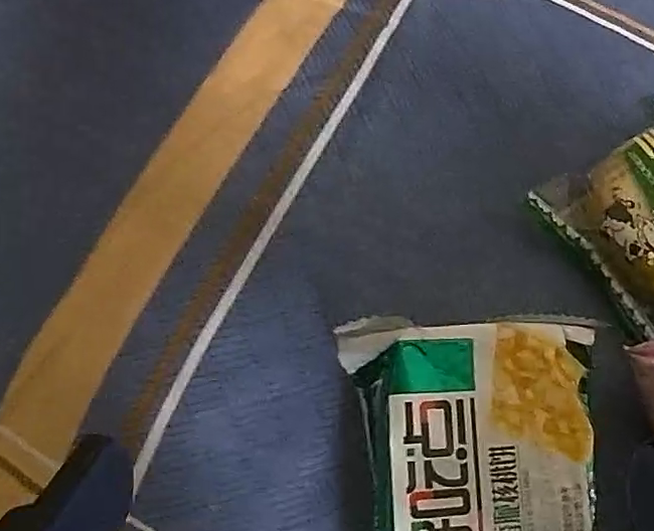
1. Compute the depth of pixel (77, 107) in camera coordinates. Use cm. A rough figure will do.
Looks like 19 cm.
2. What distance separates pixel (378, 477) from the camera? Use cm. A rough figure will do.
Roughly 13 cm from the viewpoint.
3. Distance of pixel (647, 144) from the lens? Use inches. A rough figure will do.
Somewhere near 7 in.
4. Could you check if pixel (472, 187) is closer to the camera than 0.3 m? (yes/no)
Yes
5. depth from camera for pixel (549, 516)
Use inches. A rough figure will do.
Roughly 5 in.
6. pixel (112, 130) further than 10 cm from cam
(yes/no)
Yes
